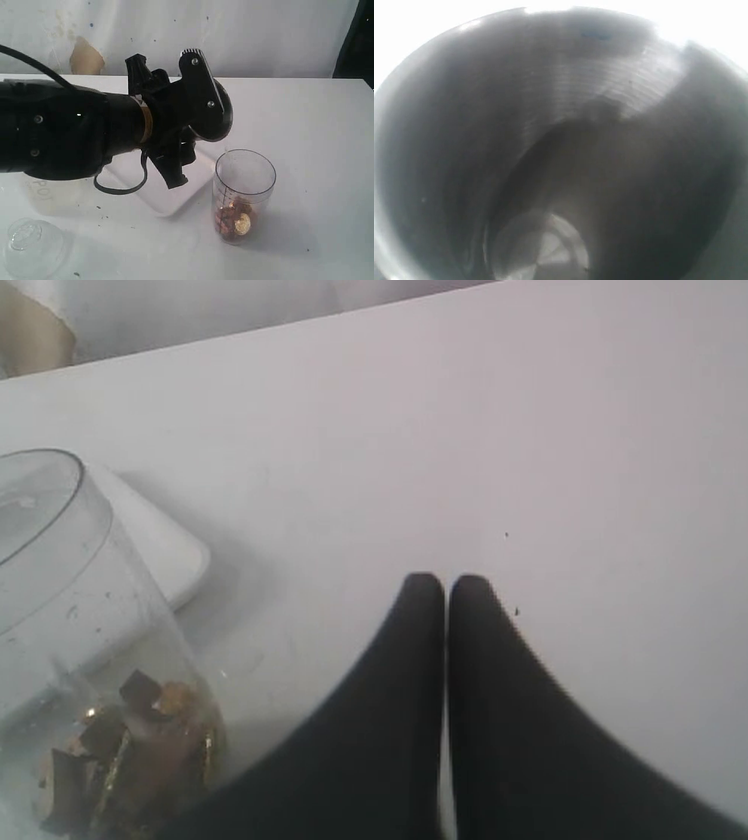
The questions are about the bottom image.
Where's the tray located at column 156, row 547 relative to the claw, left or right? left
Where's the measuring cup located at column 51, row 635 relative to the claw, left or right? left
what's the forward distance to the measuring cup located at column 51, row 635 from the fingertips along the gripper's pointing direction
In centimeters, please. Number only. 11.3
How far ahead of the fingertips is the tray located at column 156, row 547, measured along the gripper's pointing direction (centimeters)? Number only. 35.1
